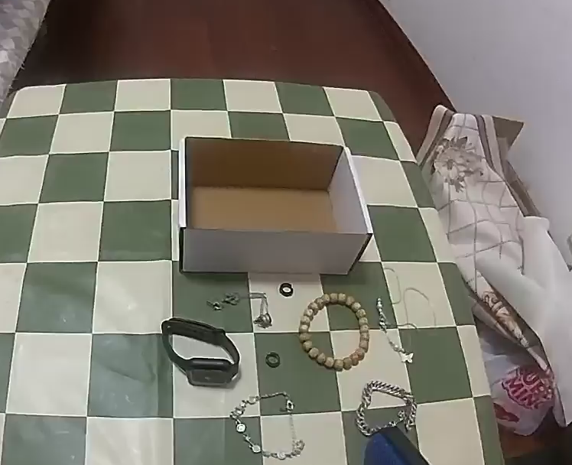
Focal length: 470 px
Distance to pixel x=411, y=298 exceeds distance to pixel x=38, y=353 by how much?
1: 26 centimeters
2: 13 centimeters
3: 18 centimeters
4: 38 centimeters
2: 13 centimeters
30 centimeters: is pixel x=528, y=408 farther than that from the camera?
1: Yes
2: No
1: Yes
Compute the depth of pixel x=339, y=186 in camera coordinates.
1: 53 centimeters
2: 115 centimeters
1: 53 centimeters
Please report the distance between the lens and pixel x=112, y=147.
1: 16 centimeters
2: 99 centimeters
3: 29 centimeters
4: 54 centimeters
4: 54 centimeters
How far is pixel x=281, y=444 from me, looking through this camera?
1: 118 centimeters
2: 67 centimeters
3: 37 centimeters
3: 37 centimeters
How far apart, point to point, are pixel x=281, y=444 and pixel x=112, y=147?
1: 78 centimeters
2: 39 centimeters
2: 39 centimeters
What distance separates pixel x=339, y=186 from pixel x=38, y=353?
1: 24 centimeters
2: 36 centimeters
2: 36 centimeters
